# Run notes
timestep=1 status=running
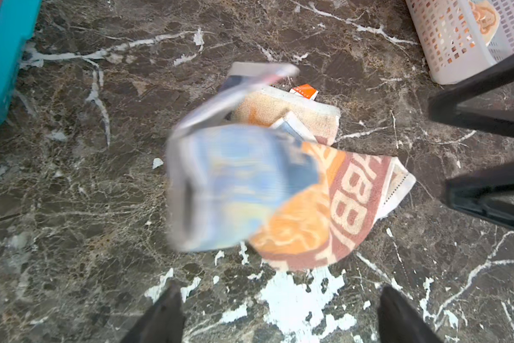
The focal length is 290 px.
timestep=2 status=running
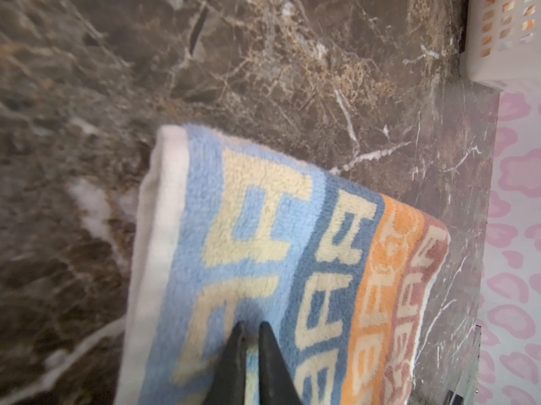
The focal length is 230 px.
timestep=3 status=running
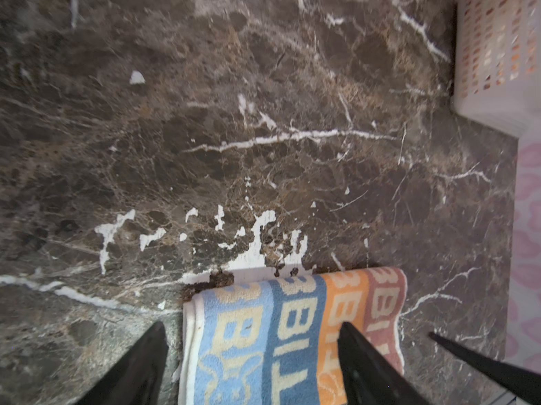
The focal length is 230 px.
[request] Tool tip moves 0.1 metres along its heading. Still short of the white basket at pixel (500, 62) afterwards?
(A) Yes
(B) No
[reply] (A)
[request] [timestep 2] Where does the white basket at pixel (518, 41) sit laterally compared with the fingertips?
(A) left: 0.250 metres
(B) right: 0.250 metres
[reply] (B)
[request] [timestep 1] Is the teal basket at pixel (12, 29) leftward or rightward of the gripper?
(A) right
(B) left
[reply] (B)
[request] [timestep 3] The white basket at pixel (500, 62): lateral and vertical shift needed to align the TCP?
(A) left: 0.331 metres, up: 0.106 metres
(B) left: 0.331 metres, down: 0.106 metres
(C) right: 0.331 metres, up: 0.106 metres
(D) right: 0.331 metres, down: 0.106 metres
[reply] (C)
